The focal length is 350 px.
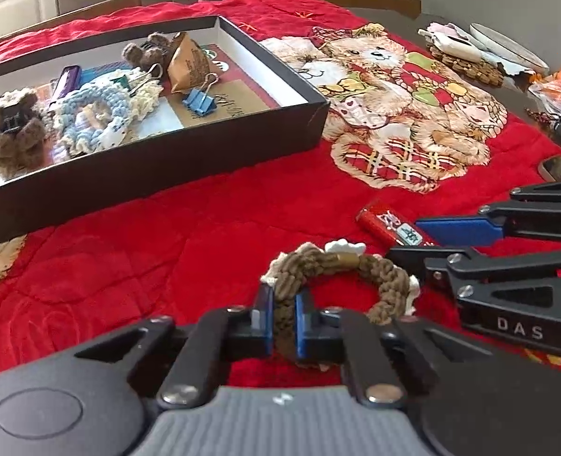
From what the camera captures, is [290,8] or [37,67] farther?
[290,8]

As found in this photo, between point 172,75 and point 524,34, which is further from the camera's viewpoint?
point 524,34

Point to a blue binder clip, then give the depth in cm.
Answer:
(200, 101), 25.5 cm

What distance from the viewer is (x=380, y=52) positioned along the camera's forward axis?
411mm

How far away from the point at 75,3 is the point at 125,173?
1235mm

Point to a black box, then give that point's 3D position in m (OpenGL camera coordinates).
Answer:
(147, 174), at (-0.078, 0.031, -0.194)

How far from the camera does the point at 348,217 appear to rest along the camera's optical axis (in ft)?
0.700

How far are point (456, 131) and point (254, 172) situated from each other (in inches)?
8.53

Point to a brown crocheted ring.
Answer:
(337, 275)

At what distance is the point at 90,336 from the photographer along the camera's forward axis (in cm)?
14.4

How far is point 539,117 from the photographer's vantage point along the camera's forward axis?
415 mm

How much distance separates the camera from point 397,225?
0.201m

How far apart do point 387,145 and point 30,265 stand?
26.8 cm

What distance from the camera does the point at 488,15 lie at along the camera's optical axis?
0.685 metres

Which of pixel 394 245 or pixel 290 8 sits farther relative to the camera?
pixel 290 8

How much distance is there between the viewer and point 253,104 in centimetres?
27.2

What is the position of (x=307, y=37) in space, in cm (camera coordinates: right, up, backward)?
(3.4, 24.3, -39.9)

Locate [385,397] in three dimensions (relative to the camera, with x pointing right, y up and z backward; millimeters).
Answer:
(20, -32, -59)

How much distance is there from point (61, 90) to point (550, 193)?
14.58 inches

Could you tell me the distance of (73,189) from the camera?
172 mm
